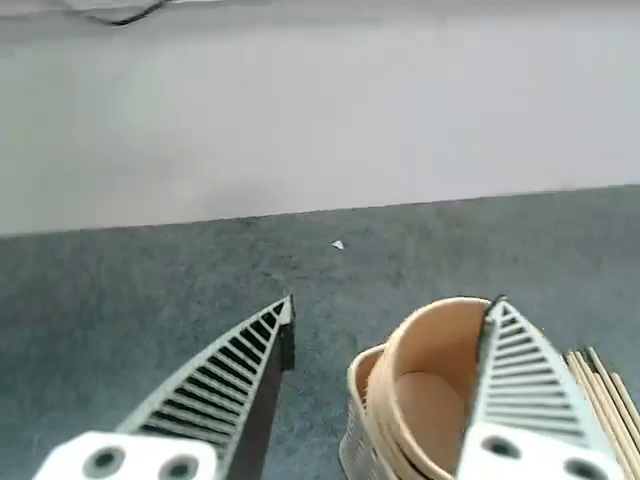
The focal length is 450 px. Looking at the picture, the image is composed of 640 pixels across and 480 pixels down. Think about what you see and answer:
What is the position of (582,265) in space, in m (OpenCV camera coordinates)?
(0.258, 0.025, 0.446)

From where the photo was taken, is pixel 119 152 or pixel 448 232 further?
pixel 448 232

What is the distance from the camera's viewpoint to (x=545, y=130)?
43.3cm

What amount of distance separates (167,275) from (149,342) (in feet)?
0.23

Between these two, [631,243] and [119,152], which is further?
[631,243]

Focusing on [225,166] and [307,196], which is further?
[307,196]

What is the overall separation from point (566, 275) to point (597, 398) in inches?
4.75

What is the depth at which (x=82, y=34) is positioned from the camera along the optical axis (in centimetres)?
31.9

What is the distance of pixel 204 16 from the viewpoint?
1.034 ft

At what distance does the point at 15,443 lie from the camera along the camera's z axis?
1.156 ft

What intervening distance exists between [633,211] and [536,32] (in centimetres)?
25.2

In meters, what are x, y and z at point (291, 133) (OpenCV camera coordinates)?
(-0.025, -0.096, 0.406)

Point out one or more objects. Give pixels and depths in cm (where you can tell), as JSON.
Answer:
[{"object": "pale wall", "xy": [301, 120], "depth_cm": 39.6}, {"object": "top cup", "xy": [432, 393]}]

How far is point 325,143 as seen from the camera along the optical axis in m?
0.42

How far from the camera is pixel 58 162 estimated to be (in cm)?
40.9

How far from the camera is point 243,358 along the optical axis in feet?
0.34

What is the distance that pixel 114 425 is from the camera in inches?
14.22

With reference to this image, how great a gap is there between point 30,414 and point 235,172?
0.875 feet
